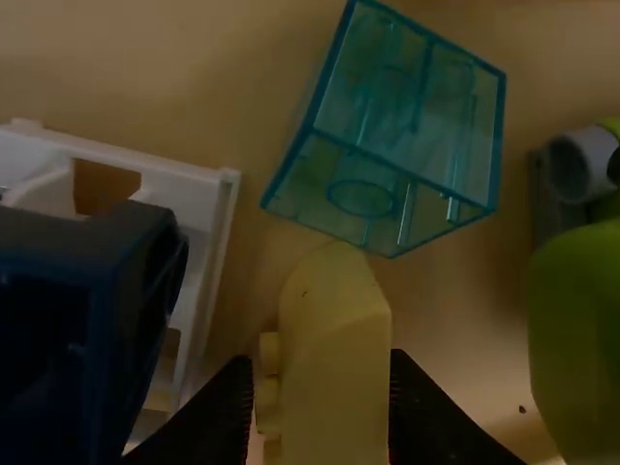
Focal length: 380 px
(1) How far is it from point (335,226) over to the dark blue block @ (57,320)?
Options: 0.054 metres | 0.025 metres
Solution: 0.054 metres
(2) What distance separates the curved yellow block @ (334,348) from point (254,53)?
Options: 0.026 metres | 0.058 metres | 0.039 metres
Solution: 0.058 metres
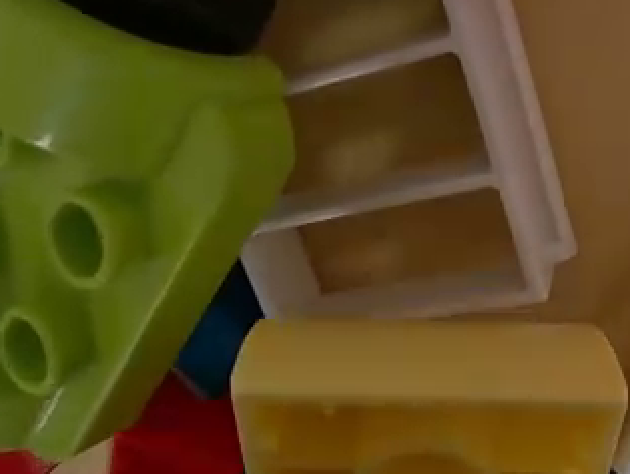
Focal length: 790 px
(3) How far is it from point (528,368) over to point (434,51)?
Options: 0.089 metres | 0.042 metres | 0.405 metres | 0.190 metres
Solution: 0.042 metres
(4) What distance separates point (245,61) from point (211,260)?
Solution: 0.019 metres.
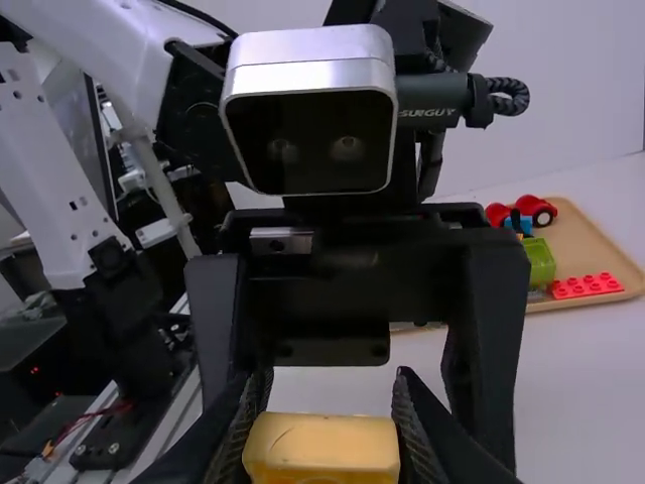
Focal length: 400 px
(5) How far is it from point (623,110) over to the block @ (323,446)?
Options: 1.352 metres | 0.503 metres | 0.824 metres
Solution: 0.824 metres
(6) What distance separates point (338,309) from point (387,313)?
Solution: 0.019 metres.
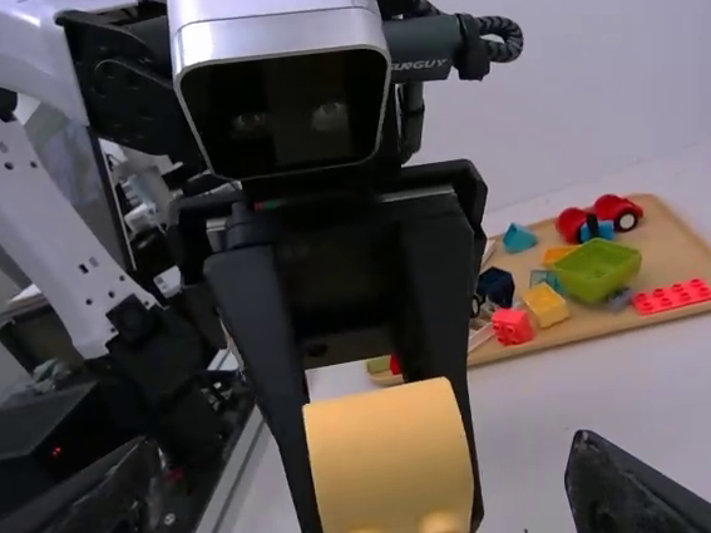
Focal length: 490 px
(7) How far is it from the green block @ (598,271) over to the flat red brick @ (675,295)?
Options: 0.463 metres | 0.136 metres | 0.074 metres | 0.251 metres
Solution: 0.074 metres
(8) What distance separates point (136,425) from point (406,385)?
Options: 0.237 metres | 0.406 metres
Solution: 0.406 metres
